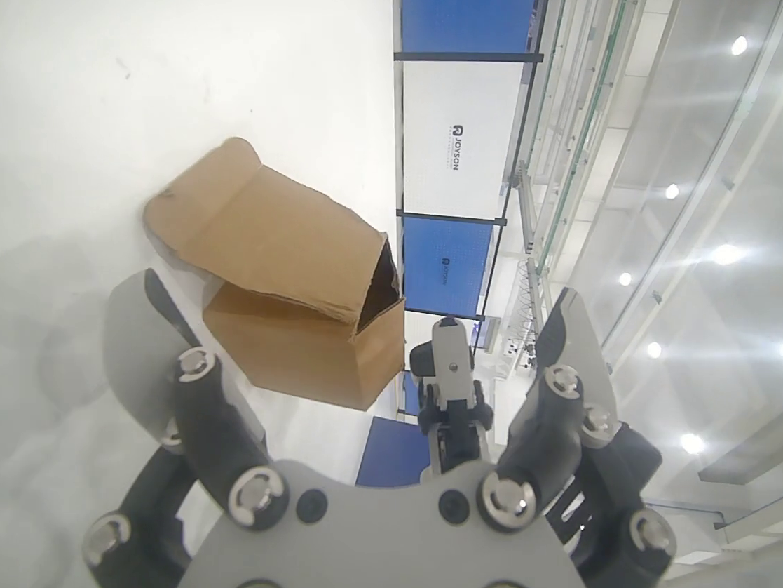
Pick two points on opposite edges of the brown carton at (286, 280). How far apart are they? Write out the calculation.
Physical size ≈ 10.1 cm
Edge pixels: (216, 338), (361, 219)
Size in the image = sqrt((361 - 216)^2 + (338 - 219)^2) = 188 px
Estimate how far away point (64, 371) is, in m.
0.106
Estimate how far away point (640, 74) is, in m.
4.549
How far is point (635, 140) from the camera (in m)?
4.933
